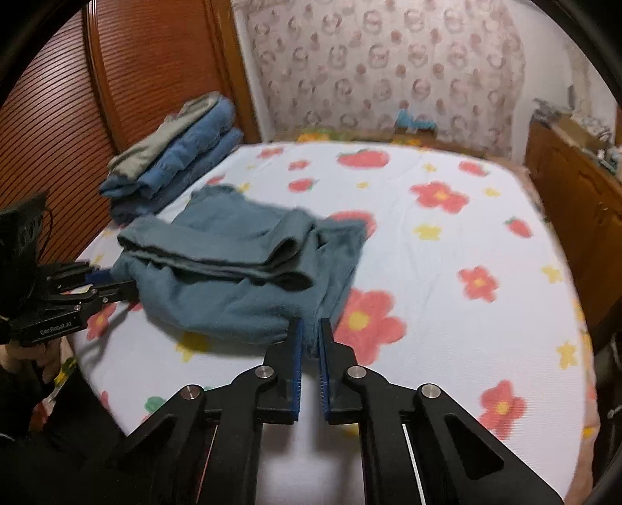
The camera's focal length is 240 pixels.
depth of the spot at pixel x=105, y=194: 1 foot
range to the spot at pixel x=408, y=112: 5 feet
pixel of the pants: x=241, y=272
